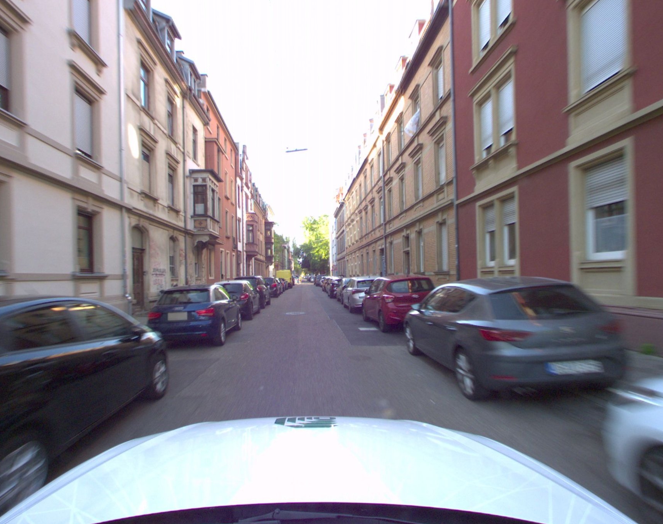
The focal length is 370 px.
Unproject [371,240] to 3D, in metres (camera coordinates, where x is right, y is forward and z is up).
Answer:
(3.17, 31.11, 1.70)

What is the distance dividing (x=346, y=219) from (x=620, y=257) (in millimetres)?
43064

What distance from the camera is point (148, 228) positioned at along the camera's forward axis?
14.5 metres

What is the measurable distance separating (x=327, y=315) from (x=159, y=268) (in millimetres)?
7710

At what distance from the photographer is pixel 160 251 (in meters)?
15.8

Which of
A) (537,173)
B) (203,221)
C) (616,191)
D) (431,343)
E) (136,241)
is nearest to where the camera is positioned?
(431,343)

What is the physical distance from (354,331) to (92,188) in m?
8.47

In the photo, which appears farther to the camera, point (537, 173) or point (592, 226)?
point (537, 173)

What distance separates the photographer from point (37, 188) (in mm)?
8313

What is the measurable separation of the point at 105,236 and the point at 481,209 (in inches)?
479

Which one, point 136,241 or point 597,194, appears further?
point 136,241

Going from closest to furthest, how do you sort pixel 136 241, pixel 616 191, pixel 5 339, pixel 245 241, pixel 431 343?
pixel 5 339
pixel 431 343
pixel 616 191
pixel 136 241
pixel 245 241

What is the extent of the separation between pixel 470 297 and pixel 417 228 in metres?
14.6

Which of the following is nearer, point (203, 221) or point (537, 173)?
point (537, 173)

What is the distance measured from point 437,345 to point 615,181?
203 inches

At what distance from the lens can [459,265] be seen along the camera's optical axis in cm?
1435

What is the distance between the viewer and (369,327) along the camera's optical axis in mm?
10729

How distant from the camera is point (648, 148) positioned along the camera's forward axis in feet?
22.4

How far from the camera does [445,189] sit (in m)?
15.7

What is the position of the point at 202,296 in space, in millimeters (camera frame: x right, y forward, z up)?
(-2955, 8293, -775)

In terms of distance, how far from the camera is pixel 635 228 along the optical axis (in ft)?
23.0

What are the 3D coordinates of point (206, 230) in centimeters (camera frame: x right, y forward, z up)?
(-701, 2026, 173)

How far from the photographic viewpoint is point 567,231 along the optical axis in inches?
342
